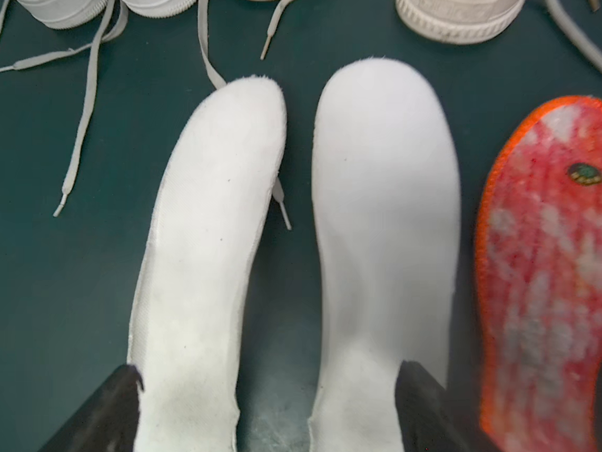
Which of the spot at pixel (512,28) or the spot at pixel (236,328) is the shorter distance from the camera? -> spot at pixel (236,328)
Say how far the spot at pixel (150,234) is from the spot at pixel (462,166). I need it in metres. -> 0.191
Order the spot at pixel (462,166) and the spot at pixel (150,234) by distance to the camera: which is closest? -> spot at pixel (150,234)
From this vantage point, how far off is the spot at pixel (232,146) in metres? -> 0.200
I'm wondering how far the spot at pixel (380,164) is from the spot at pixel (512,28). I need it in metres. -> 0.132
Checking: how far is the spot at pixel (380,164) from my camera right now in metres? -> 0.213
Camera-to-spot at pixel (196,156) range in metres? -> 0.201
